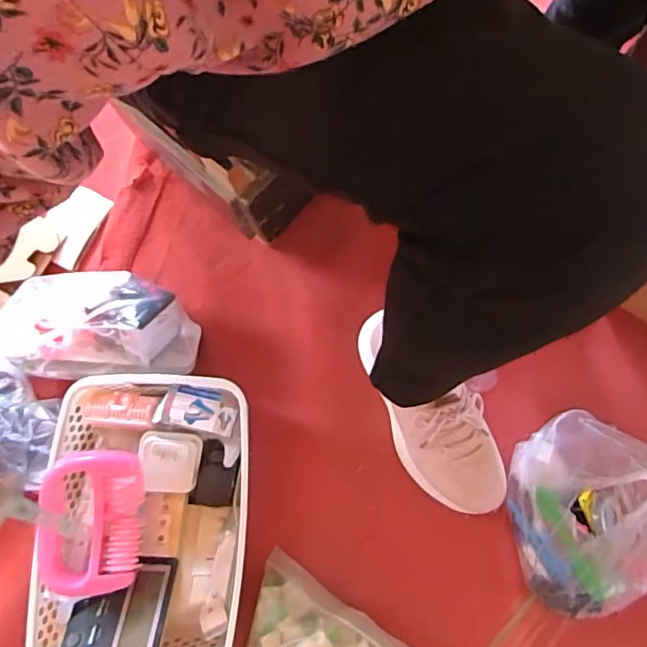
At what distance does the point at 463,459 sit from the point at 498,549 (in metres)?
0.133

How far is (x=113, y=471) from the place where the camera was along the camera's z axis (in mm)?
502

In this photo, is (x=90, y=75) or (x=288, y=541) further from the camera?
(x=288, y=541)

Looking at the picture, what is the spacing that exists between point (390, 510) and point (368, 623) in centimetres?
11.8

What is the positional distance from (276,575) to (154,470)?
0.608 feet

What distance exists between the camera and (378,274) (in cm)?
63.9

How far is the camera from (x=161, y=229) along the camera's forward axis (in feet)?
2.175

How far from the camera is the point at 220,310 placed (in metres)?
0.648

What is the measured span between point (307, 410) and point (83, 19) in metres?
0.516

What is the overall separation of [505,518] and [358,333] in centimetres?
27.7

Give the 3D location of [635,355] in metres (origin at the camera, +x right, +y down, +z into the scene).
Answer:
(0.393, 0.041, 0.613)

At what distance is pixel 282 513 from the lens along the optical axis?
1.988ft

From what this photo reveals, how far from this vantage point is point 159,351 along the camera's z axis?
58.2 centimetres

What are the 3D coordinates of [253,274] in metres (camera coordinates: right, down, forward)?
(-0.089, -0.064, 0.658)

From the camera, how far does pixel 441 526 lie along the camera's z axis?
605mm

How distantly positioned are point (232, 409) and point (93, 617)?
0.235 metres

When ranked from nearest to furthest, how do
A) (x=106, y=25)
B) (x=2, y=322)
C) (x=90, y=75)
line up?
(x=106, y=25), (x=90, y=75), (x=2, y=322)

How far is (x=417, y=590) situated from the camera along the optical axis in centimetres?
60.4

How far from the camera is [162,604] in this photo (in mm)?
530

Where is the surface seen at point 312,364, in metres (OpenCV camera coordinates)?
(-0.012, 0.050, 0.628)

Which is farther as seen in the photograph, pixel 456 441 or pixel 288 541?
pixel 288 541

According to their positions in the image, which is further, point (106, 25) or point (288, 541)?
point (288, 541)

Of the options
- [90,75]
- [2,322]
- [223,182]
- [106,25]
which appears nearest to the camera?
[106,25]
